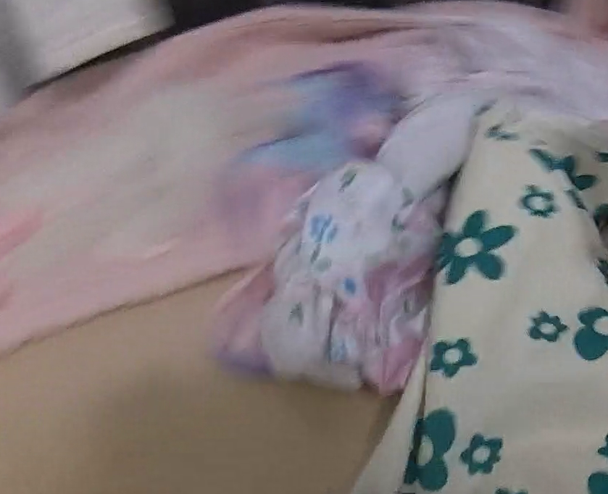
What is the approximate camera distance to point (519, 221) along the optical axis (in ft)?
0.626

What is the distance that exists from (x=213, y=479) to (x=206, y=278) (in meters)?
0.112

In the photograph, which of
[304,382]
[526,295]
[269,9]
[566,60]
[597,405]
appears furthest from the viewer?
[269,9]

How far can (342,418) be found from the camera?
0.621ft

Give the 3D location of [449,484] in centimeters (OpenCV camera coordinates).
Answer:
(4.2, 6.8, 14.0)

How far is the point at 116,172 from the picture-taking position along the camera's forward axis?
32.5cm

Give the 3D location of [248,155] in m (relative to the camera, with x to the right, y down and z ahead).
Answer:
(-0.031, -0.051, 0.294)

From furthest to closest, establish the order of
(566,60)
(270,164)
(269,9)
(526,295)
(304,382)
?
(269,9) > (566,60) > (270,164) > (304,382) > (526,295)

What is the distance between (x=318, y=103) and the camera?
0.321 metres

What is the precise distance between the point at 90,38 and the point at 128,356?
32.4cm

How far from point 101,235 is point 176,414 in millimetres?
135

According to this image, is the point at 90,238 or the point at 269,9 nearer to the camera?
the point at 90,238

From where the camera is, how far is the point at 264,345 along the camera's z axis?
0.712 ft

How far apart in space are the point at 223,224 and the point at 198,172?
4.2 cm

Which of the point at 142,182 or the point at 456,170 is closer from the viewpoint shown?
the point at 456,170

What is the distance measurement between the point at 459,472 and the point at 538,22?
0.461 meters

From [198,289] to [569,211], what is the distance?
0.576ft

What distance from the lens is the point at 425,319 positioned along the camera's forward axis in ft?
0.657

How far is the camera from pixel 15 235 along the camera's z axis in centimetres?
31.5

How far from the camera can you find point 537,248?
181mm

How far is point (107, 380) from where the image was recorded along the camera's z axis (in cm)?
23.0

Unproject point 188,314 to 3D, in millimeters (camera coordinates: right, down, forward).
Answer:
(-56, 31, 254)

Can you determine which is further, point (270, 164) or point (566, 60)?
point (566, 60)
